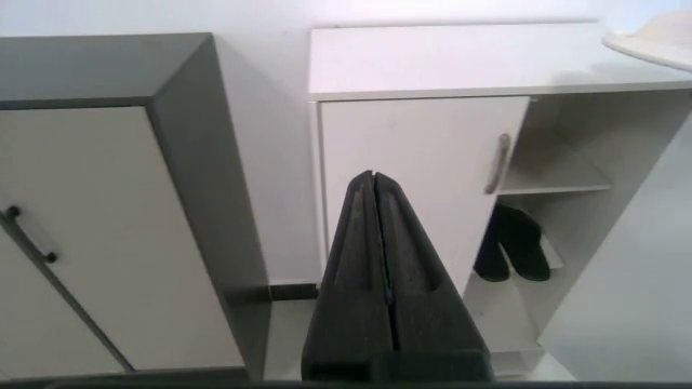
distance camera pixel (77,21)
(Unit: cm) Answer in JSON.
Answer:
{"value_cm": 56.1}
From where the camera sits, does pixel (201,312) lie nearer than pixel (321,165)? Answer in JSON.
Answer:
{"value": false}
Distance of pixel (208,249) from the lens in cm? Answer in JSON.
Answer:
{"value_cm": 53.1}
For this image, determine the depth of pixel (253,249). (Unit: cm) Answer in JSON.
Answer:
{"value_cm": 82.8}
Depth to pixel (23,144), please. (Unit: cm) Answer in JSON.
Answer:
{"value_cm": 39.7}
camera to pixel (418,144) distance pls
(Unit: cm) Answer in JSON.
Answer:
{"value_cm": 42.0}
